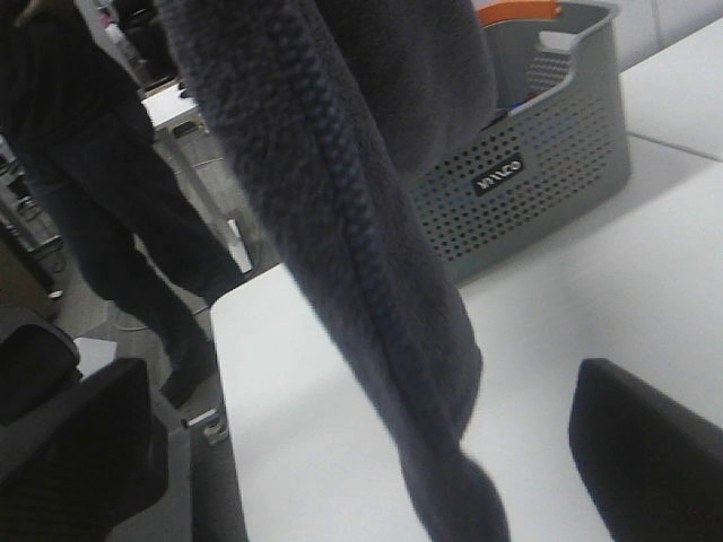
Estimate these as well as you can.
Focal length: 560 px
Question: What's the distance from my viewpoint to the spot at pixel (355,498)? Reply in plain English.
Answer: The distance between the lens and the spot at pixel (355,498) is 401 millimetres.

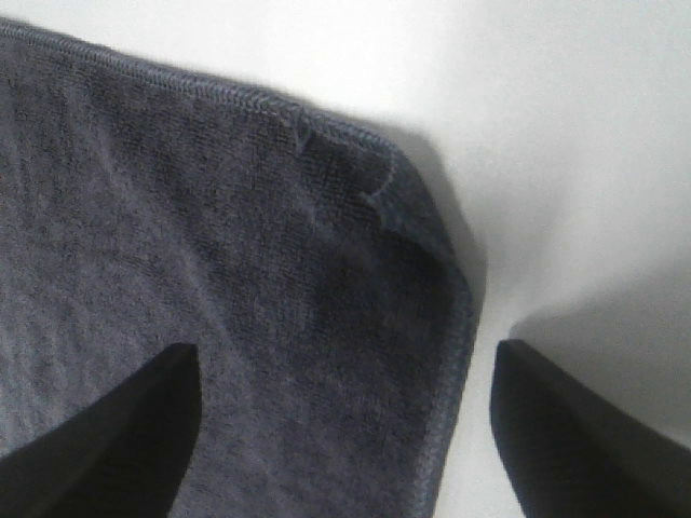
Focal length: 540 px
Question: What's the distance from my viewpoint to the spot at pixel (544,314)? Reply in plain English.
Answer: The distance between the lens and the spot at pixel (544,314) is 122 millimetres.

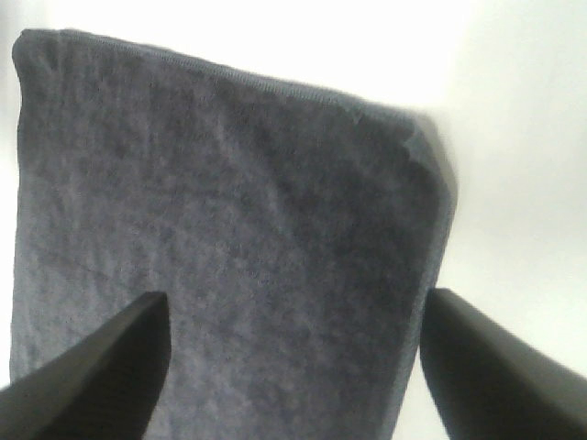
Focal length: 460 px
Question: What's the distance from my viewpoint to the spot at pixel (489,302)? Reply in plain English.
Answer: The distance between the lens and the spot at pixel (489,302) is 201 millimetres.

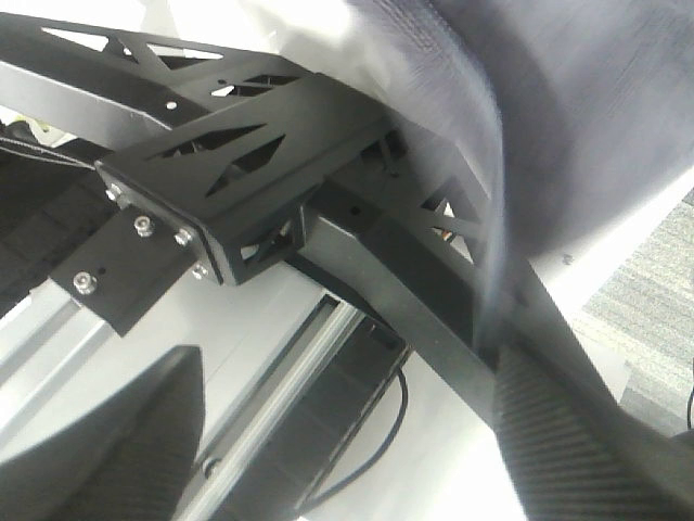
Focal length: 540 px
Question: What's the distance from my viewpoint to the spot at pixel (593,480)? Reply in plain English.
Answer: The distance between the lens and the spot at pixel (593,480) is 80 millimetres.

